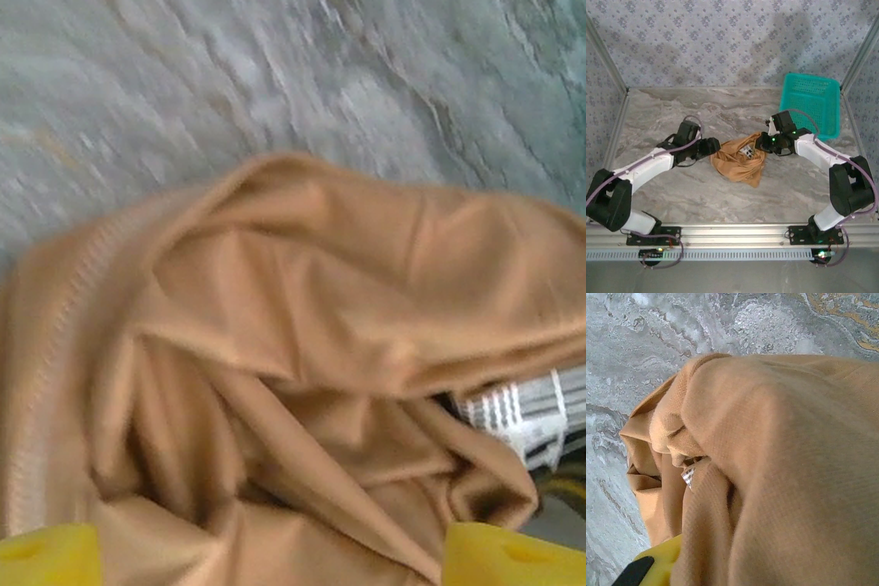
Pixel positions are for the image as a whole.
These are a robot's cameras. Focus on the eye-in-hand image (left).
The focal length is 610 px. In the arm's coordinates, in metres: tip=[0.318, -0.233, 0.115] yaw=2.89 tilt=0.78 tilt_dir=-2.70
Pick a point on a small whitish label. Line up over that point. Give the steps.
Small whitish label: at (547, 409)
Going straight down, the gripper lands at: (99, 477)
Error right in the picture ≈ 0.129 m
Error up in the picture ≈ 0.011 m
Picture right, in the arm's axes = (cos(yaw), sin(yaw)) = (cos(2.89), sin(2.89)) = (-0.969, 0.249)
Picture up, in the arm's axes = (-sin(yaw), cos(yaw)) = (-0.249, -0.969)
Move = error right × picture right + error up × picture up = 0.129 × (-0.969, 0.249) + 0.011 × (-0.249, -0.969) = (-0.128, 0.021) m
Goal = tip + move = (0.318, -0.233) + (-0.128, 0.021) = (0.190, -0.212) m
Length of the move = √((-0.128)² + 0.021²) = 0.130 m
Lined up before moving (within 0.02 m)? 0.130 ≥ 0.02, so no
